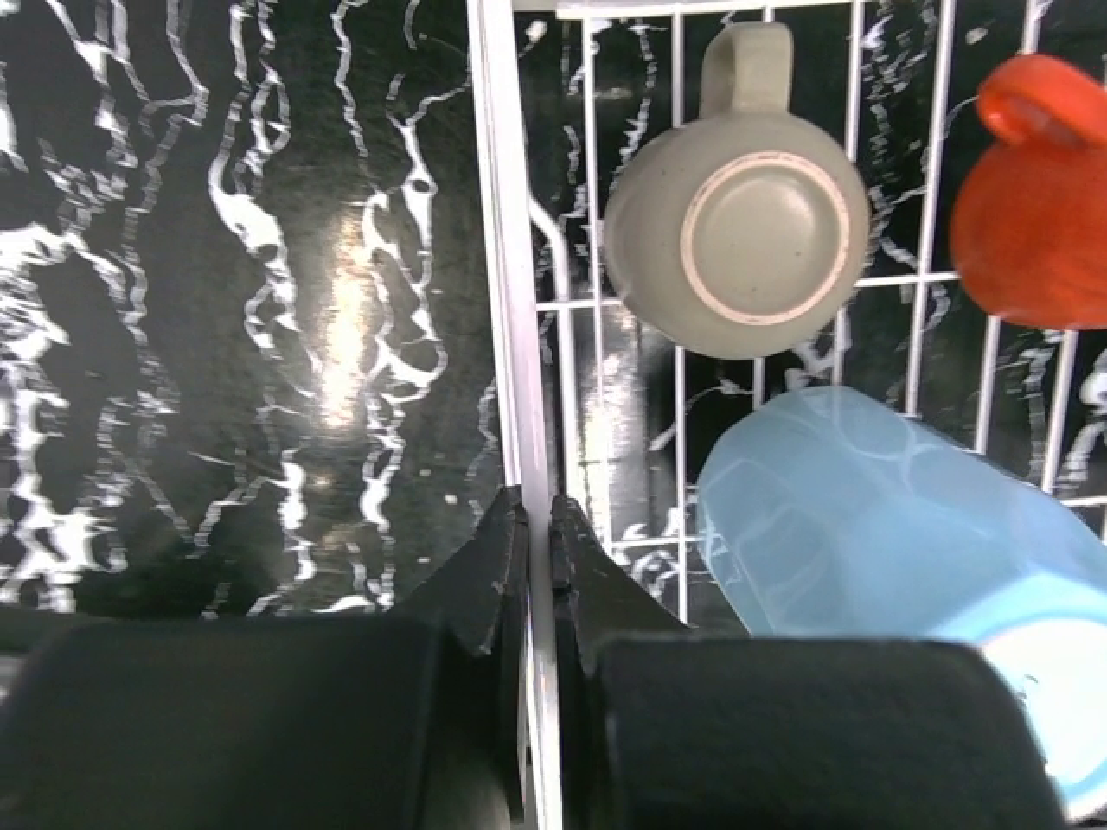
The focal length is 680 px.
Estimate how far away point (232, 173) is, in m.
0.238
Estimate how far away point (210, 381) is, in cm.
25.8
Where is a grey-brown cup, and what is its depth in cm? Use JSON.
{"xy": [741, 217], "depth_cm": 15.1}
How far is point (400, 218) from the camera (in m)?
0.244
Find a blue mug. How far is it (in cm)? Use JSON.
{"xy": [884, 519], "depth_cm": 15.7}
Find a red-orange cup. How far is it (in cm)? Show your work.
Pixel: (1047, 192)
Opposite edges: (1028, 56), (1028, 325)
Span in the image = 325 − 56 = 269 px
Physical span ≈ 7.4 cm
Depth = focal length × physical span / span in the image = 680 × 7.4 / 269 = 18.7 cm
